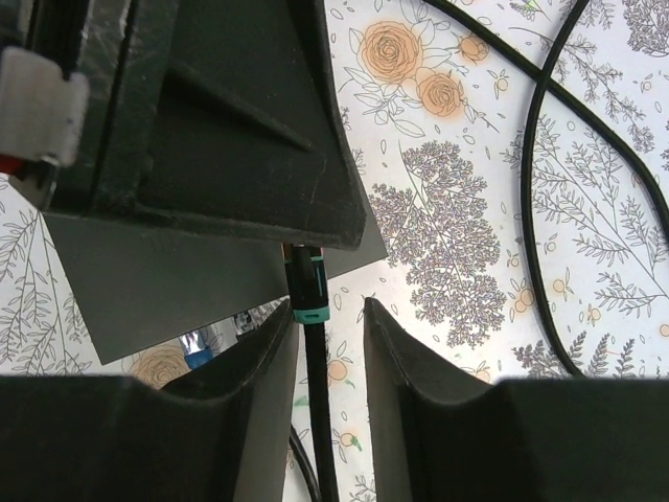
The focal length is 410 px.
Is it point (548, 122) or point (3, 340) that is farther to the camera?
point (548, 122)

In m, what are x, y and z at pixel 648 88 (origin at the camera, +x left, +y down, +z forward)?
(-0.218, -0.116, 0.282)

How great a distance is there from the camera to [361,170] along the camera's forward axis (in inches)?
9.86

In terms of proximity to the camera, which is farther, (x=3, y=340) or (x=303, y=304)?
(x=3, y=340)

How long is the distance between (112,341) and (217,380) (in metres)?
0.159

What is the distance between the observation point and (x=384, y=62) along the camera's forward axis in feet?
0.831

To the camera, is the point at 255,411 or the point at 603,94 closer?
the point at 255,411

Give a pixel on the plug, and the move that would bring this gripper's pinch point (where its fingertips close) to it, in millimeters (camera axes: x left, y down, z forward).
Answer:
[310, 286], offset (6, -10, -29)

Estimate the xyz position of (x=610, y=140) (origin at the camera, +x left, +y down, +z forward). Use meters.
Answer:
(-0.186, -0.077, 0.274)

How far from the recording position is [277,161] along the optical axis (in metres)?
0.090

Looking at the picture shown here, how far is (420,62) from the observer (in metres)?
0.257

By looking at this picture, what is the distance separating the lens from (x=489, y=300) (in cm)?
26.3

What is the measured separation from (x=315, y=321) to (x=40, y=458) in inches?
3.75

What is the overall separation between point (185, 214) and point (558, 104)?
0.284 m

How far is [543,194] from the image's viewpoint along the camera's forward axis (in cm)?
26.9

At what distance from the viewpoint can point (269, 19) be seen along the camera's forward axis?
0.080m

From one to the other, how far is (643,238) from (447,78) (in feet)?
0.574

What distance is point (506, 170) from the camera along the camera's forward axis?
265 millimetres
